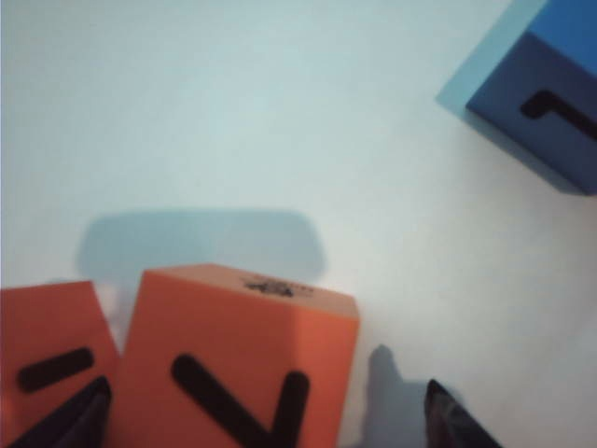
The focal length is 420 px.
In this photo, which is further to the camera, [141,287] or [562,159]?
[562,159]

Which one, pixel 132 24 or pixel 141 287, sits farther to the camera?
pixel 132 24

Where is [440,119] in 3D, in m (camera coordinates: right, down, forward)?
(0.046, -0.037, 0.147)

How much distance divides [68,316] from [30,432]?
0.059 meters

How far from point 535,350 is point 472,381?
0.023 meters

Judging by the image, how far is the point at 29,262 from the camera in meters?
0.154

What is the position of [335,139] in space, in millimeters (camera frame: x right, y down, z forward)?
(10, -30, 149)

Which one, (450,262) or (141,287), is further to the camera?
(450,262)

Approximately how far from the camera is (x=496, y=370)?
13.9cm

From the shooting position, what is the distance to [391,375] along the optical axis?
14.2 cm

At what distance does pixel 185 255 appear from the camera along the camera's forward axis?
15.0 centimetres

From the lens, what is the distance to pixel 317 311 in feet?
0.309

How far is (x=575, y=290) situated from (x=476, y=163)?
2.05 inches

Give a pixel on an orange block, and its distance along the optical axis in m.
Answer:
(232, 364), 0.095 m

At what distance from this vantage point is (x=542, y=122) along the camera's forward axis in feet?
0.405

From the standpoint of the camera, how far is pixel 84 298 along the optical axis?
14.1 centimetres

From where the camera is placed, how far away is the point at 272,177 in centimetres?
15.0

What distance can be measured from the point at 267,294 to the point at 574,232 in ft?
0.347
